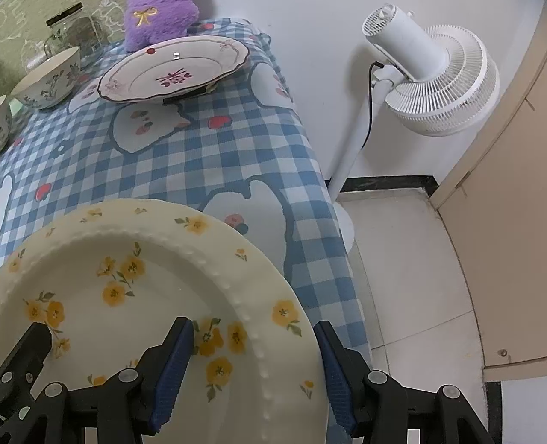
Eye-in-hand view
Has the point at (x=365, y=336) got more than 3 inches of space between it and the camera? Yes
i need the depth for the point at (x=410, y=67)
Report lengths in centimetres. 39.2 centimetres or so.
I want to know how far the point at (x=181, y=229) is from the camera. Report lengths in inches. Around 4.9 inches.
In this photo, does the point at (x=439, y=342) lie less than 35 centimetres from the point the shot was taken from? No
